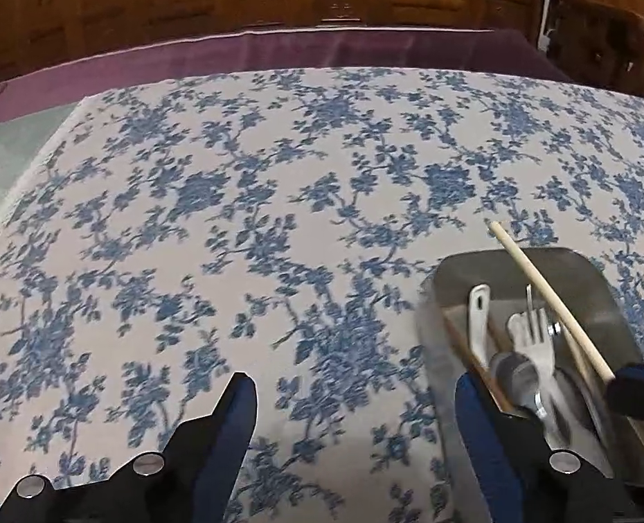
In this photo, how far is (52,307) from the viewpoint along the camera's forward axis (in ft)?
0.97

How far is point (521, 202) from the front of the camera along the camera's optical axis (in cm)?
36.5

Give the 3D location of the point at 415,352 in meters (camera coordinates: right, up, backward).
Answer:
(0.060, -0.059, -0.266)

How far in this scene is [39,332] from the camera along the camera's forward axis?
0.923 feet

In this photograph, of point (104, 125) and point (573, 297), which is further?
point (104, 125)

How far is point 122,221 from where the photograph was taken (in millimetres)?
361

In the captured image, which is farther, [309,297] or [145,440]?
[309,297]

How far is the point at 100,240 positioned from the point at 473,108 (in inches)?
17.58

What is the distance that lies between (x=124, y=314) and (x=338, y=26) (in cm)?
105.8

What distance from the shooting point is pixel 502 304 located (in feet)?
0.93

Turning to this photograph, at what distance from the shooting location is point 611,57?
2.285ft

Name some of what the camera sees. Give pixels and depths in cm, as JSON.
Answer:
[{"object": "white tablecloth", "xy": [220, 232], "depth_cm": 34.4}]

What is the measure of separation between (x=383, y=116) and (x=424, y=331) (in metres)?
0.29

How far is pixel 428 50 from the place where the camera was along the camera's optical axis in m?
0.91

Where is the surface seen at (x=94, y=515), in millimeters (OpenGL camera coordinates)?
(-47, -50, -65)

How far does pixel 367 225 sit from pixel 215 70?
0.70 meters

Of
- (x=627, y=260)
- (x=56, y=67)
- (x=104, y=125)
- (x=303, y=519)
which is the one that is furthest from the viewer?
(x=56, y=67)

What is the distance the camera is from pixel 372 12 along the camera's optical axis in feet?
3.43
